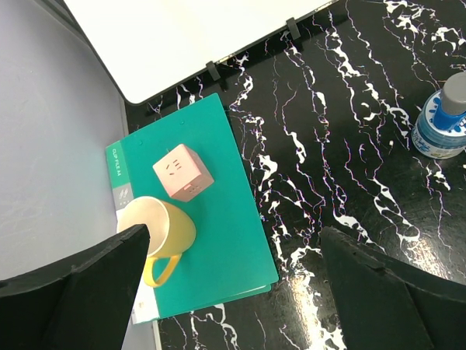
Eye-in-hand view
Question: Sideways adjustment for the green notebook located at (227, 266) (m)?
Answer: Around 0.015 metres left.

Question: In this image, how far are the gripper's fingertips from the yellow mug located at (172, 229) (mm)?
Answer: 258 millimetres.

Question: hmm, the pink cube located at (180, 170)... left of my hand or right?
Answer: Confirmed: left.

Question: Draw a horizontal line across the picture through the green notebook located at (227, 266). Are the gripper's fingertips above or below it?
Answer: In the picture, the gripper's fingertips are above the green notebook located at (227, 266).

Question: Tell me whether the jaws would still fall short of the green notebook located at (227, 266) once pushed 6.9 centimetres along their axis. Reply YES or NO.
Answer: YES.

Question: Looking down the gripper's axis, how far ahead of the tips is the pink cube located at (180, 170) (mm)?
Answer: That'd be 226 millimetres.

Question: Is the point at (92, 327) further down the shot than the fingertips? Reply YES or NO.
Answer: YES.

